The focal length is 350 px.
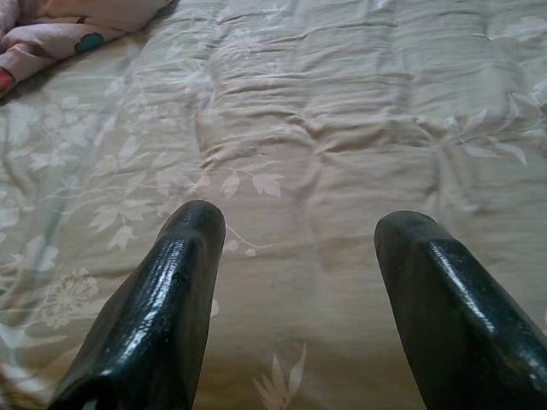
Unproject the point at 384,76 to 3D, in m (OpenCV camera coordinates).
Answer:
(0.115, -0.132, 0.354)

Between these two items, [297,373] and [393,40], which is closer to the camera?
[297,373]

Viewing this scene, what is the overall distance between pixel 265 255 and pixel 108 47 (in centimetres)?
38.3

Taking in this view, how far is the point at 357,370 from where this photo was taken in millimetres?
221

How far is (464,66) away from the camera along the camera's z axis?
0.347 metres

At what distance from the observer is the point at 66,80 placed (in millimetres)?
428

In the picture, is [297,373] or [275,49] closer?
[297,373]

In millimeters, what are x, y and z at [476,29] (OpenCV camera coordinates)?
(227, -194, 379)

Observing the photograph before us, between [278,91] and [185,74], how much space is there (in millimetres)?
119

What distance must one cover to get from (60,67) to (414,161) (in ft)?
1.473

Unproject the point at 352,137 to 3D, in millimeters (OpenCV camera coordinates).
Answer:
(72, -61, 312)

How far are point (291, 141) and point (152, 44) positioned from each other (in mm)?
263

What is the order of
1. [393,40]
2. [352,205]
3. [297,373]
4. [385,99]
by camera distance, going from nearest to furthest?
[297,373] → [352,205] → [385,99] → [393,40]

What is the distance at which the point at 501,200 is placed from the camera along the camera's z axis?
0.258 metres

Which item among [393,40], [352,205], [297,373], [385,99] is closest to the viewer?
[297,373]

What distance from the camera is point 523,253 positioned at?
0.234 meters

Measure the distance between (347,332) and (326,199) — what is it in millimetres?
104

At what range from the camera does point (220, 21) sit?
0.457 metres

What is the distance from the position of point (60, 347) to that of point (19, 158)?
22.0 centimetres

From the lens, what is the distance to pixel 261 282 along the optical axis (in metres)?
0.249

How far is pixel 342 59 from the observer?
37.9 centimetres

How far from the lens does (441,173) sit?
278 millimetres
